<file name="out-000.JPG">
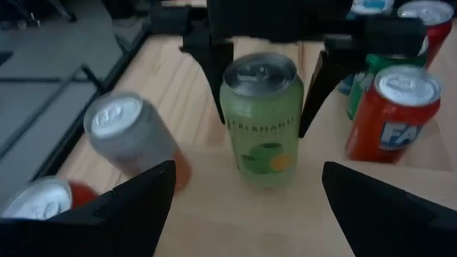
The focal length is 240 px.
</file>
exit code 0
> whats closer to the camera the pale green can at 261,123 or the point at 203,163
The pale green can at 261,123
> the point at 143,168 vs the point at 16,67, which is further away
The point at 16,67
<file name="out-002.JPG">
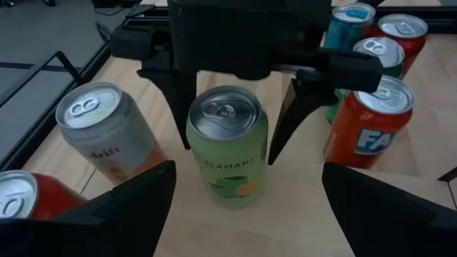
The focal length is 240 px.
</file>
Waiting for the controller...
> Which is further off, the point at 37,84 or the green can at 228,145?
The point at 37,84
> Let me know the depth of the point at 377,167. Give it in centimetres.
31.2 cm
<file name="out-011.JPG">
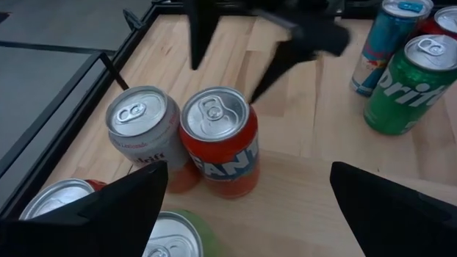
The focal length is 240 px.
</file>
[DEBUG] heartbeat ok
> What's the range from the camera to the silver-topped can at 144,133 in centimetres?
18.8 cm
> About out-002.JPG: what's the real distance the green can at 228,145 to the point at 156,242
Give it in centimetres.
9.0 cm
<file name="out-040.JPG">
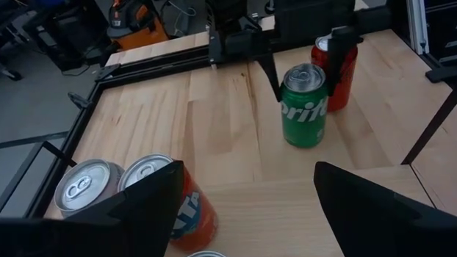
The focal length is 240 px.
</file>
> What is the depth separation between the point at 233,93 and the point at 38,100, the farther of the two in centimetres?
189.0 cm
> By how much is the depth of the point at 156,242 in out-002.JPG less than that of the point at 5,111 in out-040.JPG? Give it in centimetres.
230.4 cm
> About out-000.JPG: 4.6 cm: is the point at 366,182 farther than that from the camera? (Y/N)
Y
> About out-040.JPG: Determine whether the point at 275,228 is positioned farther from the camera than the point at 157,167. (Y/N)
Y
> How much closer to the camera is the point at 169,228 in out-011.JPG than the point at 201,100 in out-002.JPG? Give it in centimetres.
5.1 cm
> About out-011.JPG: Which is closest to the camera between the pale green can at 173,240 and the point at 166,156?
The pale green can at 173,240
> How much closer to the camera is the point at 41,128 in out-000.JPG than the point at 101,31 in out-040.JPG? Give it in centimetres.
81.0 cm
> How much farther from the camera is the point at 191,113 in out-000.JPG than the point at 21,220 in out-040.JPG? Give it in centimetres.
38.7 cm
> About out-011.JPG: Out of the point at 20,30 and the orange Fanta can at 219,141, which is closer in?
The orange Fanta can at 219,141
